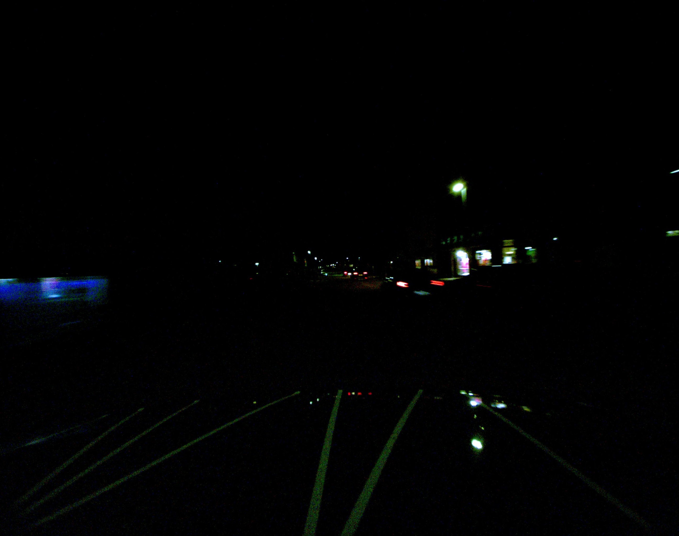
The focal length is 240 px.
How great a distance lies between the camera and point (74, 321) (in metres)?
5.61

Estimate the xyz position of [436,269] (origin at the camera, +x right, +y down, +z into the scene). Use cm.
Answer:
(1284, -9, 3189)

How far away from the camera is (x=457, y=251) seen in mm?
23259

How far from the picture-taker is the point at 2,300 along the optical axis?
462 centimetres

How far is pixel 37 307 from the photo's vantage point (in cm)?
512

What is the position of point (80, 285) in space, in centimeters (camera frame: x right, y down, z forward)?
(-619, 35, 566)

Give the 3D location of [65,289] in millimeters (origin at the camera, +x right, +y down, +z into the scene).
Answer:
(-6555, 450, 5677)

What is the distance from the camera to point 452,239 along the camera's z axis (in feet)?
79.2

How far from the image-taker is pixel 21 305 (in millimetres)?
4893

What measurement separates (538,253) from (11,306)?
22.7 m

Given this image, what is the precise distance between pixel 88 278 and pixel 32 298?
2.99 ft

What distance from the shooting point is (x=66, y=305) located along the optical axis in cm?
572

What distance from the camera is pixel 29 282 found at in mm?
4571

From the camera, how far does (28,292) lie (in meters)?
5.02
